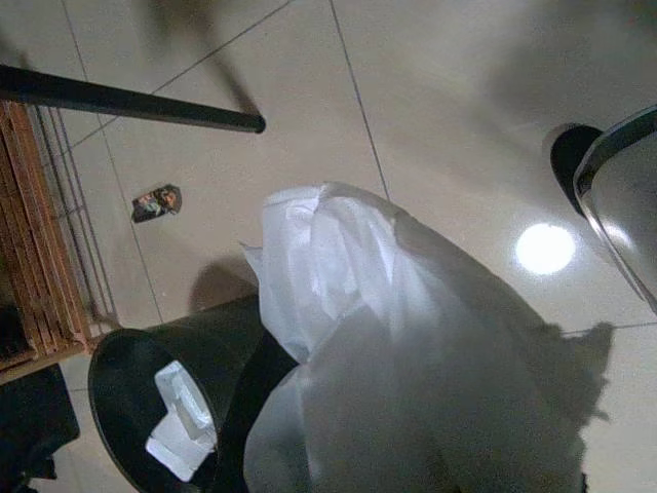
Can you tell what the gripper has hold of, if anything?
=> Can't tell; no gripper fingers are visible
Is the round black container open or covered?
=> It is open, with no lid over its mouth.
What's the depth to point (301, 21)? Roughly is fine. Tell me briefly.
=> I'd estimate 61 cm.
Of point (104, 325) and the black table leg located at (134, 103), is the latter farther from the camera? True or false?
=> false
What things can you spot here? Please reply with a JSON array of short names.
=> ["black bin", "white crumpled sheet or bag", "white item inside the bin", "small dark colourful wrapper", "thin black leg", "brown slatted object", "shiny metallic object", "tiled floor"]
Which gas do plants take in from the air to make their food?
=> Carbon dioxide
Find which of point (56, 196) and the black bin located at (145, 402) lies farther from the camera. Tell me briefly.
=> The farther one is point (56, 196).
